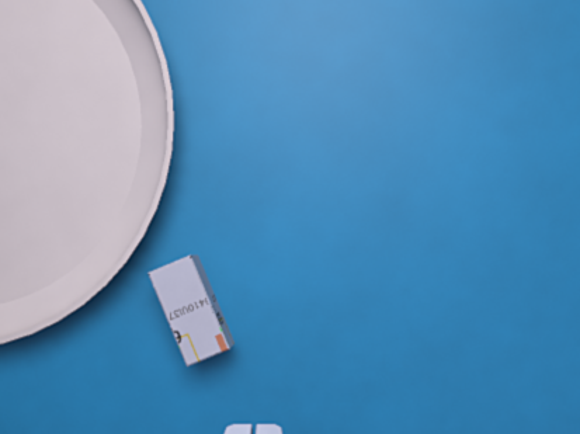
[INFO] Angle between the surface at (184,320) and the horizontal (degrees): 0 deg
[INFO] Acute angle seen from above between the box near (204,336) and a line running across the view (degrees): 67 deg
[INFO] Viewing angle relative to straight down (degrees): 4 deg
